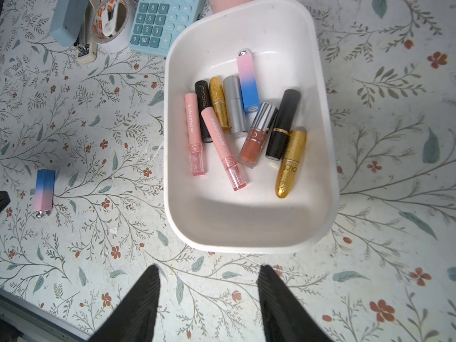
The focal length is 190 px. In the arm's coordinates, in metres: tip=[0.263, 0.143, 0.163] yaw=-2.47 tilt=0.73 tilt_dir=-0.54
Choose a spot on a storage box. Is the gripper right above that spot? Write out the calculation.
Storage box: pixel (328, 178)
Going straight down, the gripper lands at: (241, 247)
Gap right in the picture ≈ 0.078 m
Gap up in the picture ≈ 0.058 m
Picture right, in the arm's axes = (cos(yaw), sin(yaw)) = (cos(-2.47), sin(-2.47)) = (-0.783, -0.622)
Picture up, in the arm's axes = (-sin(yaw), cos(yaw)) = (0.622, -0.783)
Move = gap right × picture right + gap up × picture up = 0.078 × (-0.783, -0.622) + 0.058 × (0.622, -0.783) = (-0.025, -0.094) m
New position = tip + move = (0.263, 0.143) + (-0.025, -0.094) = (0.238, 0.049) m
Distance to move = √((-0.025)² + (-0.094)²) = 0.097 m
Lined up (within 0.02 m)? 0.097 ≥ 0.02, so no
